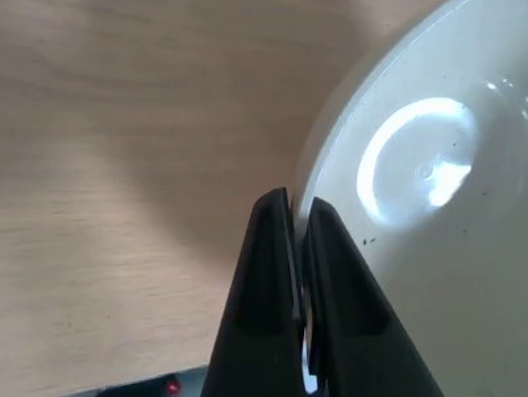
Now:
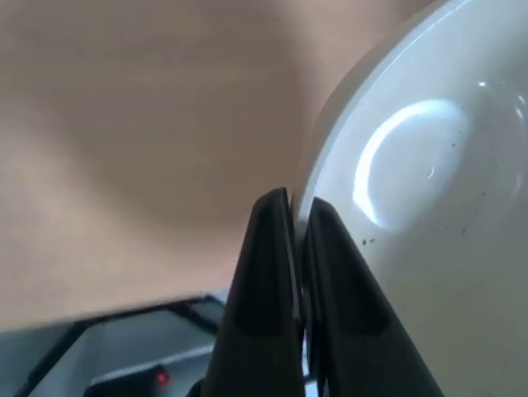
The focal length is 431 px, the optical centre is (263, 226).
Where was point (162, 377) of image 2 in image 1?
[173, 386]
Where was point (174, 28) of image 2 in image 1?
[215, 61]
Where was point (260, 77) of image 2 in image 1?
[307, 116]
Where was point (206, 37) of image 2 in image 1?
[250, 71]
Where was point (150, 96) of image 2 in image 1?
[184, 141]
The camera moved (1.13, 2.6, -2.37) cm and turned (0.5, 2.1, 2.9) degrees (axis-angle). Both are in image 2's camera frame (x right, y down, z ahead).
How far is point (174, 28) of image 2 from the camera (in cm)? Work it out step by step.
In image 1: (215, 61)
Lens distortion: small
Corrected for the turn = (215, 61) rotated by (-0.5, -2.1, -2.9) degrees = (191, 68)
Shift in y = 68 − 28 = 40 px
Pixels from centre = 68 − 226 = -158 px
Depth = (focal length × move down − pixels from centre × move ahead) ÷ shift = (431 × 2.6 − (-158) × (-2.37)) ÷ 40 = (1120.6 − 374.46) ÷ 40 = 746.14 ÷ 40 = 18.7 cm
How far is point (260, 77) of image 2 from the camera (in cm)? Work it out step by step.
In image 1: (307, 116)
Lens distortion: small
Corrected for the turn = (307, 116) rotated by (-0.5, -2.1, -2.9) degrees = (286, 119)
Shift in y = 119 − 77 = 42 px
Pixels from centre = 119 − 226 = -107 px
Depth = (focal length × move down − pixels from centre × move ahead) ÷ shift = (431 × 2.6 − (-107) × (-2.37)) ÷ 42 = (1120.6 − 253.59) ÷ 42 = 867.01 ÷ 42 = 20.6 cm
